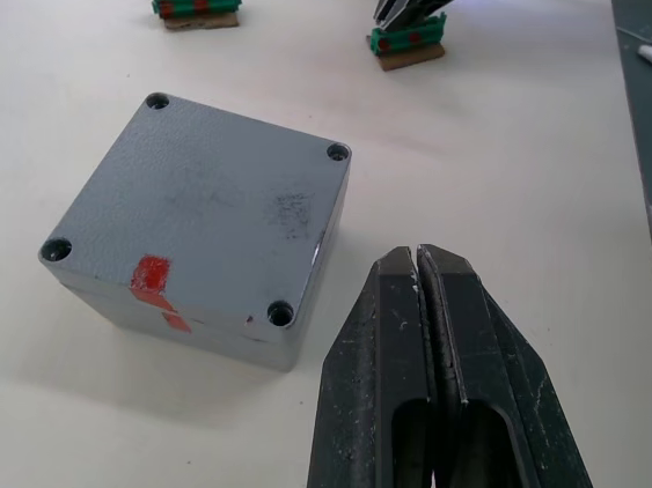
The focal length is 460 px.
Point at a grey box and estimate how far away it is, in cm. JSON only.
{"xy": [191, 239], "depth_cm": 13.6}
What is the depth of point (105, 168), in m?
0.144
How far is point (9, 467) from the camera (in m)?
0.147
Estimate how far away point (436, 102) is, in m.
0.265
